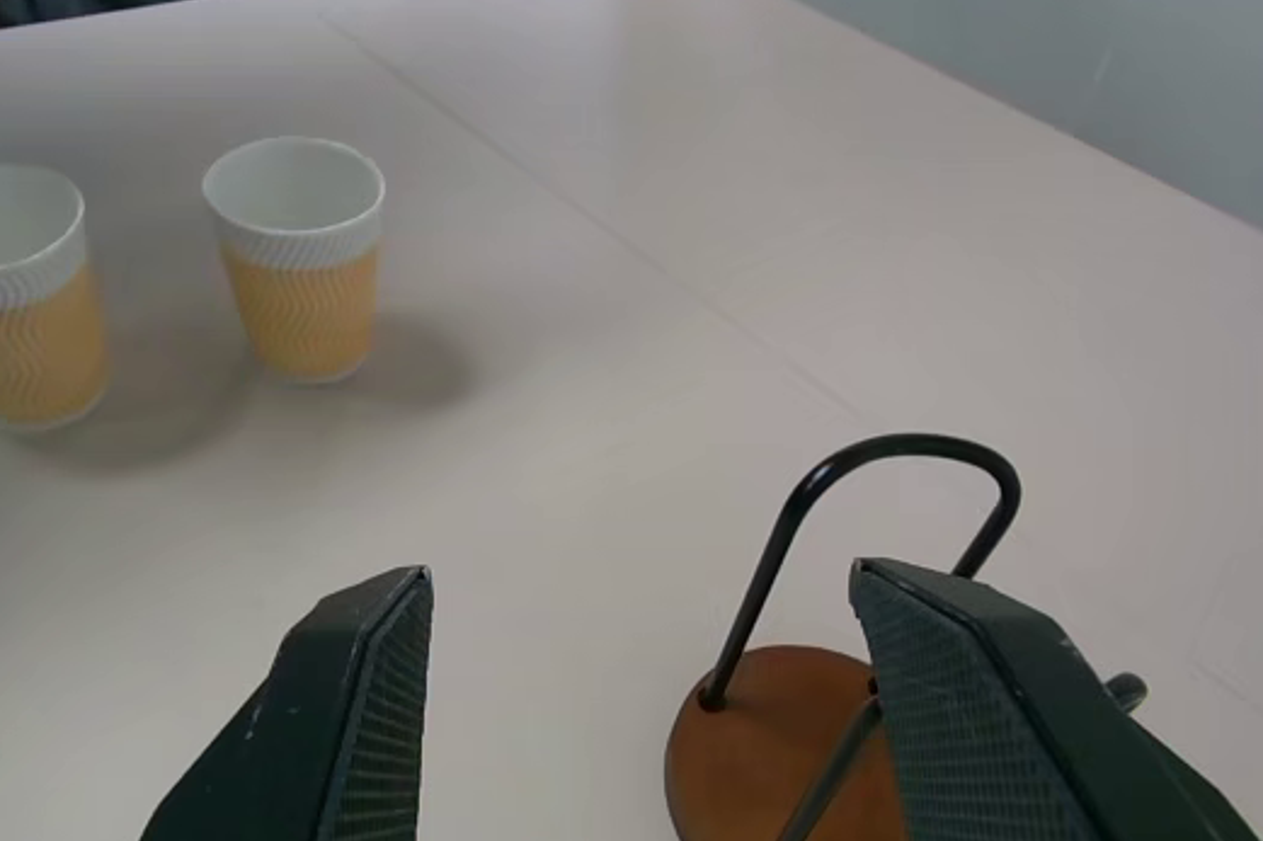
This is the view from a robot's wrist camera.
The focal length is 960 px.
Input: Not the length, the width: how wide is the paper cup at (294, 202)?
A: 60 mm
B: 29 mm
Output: A
